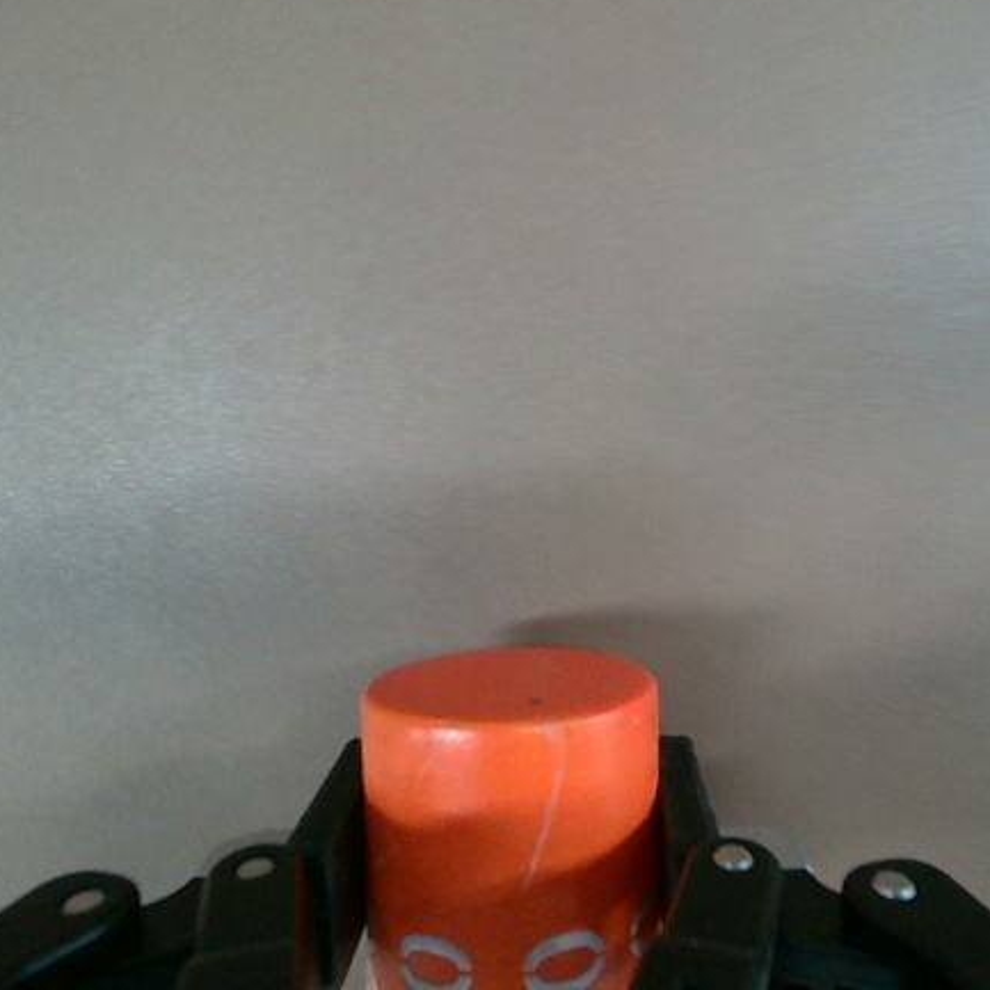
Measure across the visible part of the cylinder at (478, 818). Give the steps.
Actual span: about 4.2 cm
Edge pixels: (366, 818), (657, 818)
Span in pixels = 657 - 366 = 291 px
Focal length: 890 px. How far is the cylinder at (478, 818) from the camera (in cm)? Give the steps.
Distance = focal length * actual span / span in pixels = 890 * 4.2 / 291 = 12.8 cm
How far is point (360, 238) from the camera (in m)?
0.168
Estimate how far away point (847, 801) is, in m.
0.167
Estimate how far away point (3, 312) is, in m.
0.176
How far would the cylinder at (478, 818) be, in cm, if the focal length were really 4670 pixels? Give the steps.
Distance = focal length * actual span / span in pixels = 4670 * 4.2 / 291 = 67.4 cm
